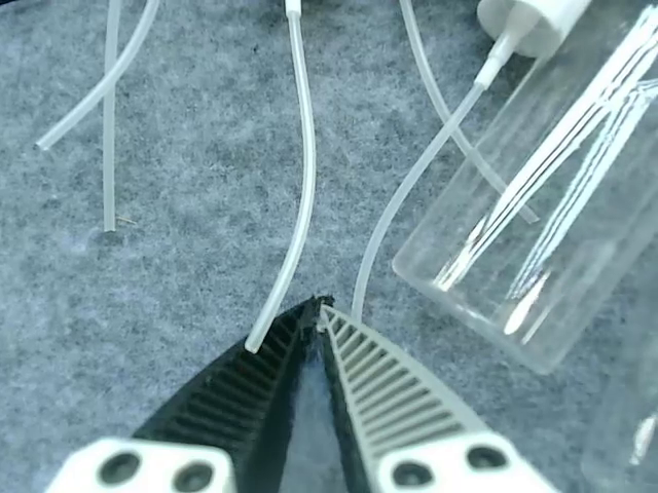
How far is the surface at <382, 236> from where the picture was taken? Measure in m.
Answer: The surface at <382, 236> has a depth from the camera of 0.133 meters.
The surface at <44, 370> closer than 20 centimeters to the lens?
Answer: Yes
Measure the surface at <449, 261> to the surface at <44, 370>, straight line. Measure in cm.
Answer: A straight line from the surface at <449, 261> to the surface at <44, 370> would be 12.7 centimeters long.
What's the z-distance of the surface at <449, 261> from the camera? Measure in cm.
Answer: In camera coordinates, the surface at <449, 261> has a depth of 13.0 centimeters.
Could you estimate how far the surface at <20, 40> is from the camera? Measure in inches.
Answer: From the lens, the surface at <20, 40> is about 5.8 inches away.
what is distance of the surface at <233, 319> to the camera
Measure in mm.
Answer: The estimated depth of the surface at <233, 319> from the camera is 137 millimeters.
